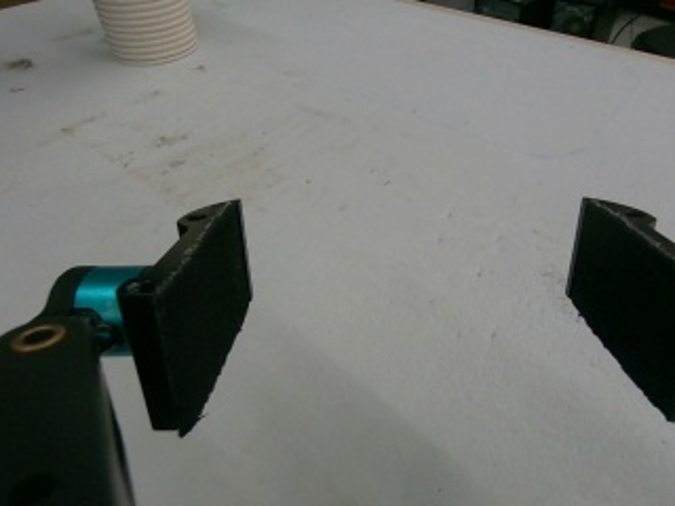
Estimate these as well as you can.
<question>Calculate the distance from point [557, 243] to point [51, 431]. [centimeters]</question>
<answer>The real-world distance between point [557, 243] and point [51, 431] is approximately 21.2 cm.</answer>
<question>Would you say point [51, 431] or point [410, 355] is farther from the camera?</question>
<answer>Depth comparison of point [51, 431] and point [410, 355]: the farther is point [410, 355].</answer>
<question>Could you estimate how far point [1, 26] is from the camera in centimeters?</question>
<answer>Point [1, 26] has a depth from the camera of 47.7 cm.</answer>
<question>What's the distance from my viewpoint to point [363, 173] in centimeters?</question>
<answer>The camera sees point [363, 173] at a depth of 26.2 cm.</answer>
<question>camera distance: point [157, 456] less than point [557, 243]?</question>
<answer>Yes</answer>
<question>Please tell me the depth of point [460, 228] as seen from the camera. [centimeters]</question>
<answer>From the viewpoint of this photo, point [460, 228] is 22.4 cm away.</answer>
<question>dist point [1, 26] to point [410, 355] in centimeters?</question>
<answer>A string stretched from point [1, 26] to point [410, 355] would measure 53.8 cm.</answer>
